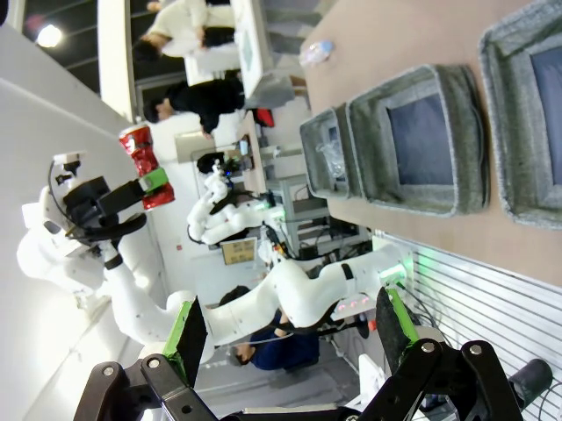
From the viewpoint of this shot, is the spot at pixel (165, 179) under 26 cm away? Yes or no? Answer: No.
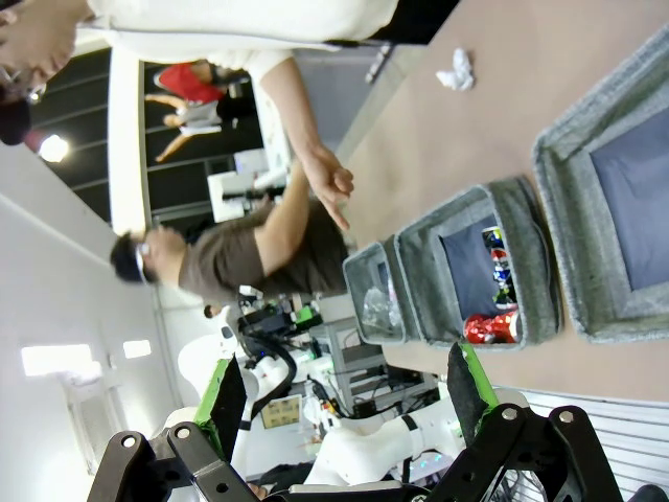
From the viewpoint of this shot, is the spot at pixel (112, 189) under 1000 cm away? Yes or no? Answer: Yes.
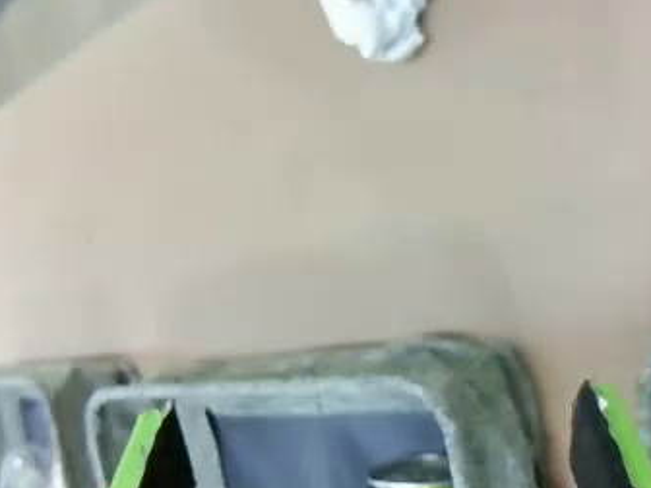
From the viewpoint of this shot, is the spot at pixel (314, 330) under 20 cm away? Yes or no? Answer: No.
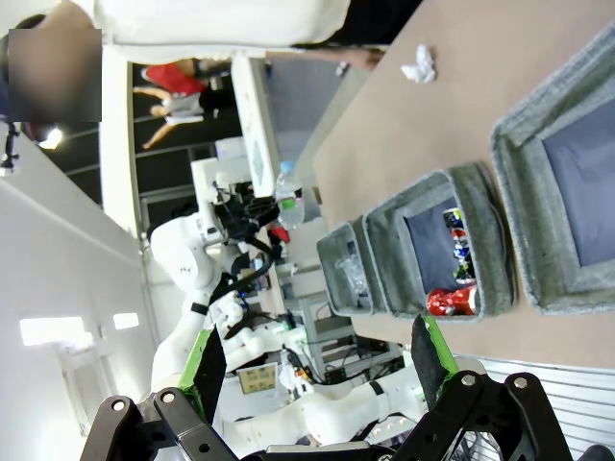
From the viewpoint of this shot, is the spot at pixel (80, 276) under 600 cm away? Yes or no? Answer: Yes.
